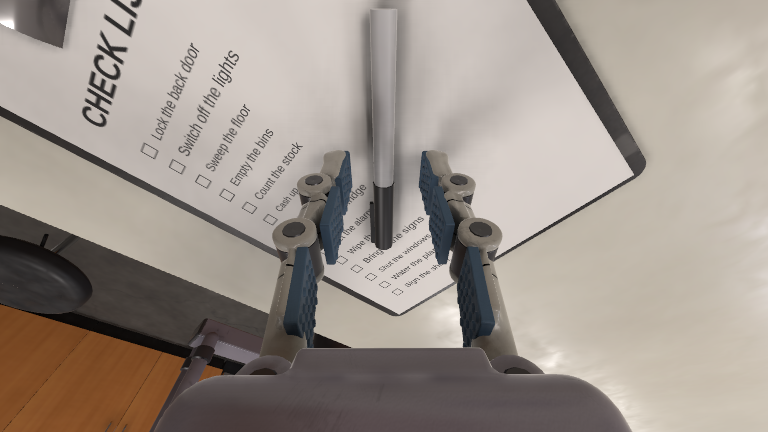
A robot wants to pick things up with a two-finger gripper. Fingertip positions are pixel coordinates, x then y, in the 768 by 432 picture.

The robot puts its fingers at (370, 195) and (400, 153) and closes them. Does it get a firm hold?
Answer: No

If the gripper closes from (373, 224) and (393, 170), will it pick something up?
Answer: No

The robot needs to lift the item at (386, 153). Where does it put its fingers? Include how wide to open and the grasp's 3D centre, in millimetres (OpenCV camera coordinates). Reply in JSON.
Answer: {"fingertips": [[354, 152], [412, 154]], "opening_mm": 33, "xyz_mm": [0, -36, 162]}

